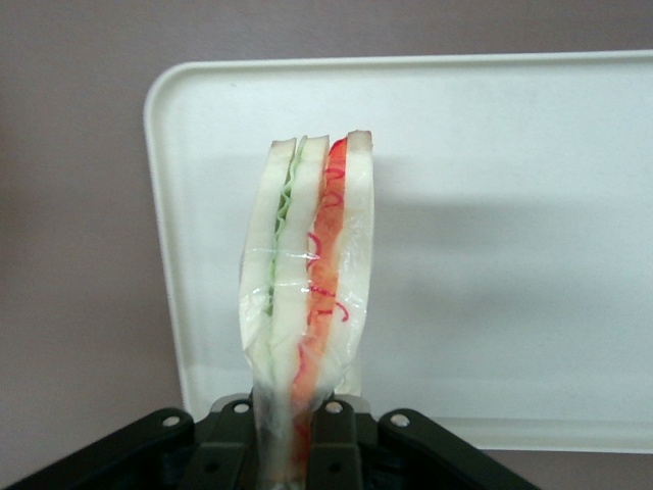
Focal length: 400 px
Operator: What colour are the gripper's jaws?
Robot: Black
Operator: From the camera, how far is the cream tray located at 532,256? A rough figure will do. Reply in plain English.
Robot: Somewhere near 10 in.
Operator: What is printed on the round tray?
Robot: The tray is rectangular, not round, and no print is visible on it.
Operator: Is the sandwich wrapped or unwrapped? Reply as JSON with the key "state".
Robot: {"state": "wrapped"}
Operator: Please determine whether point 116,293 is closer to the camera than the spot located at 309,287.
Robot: no
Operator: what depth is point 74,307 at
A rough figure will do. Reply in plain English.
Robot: Estimated at 12 in.
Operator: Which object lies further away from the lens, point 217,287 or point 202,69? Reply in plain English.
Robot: The more distant is point 217,287.
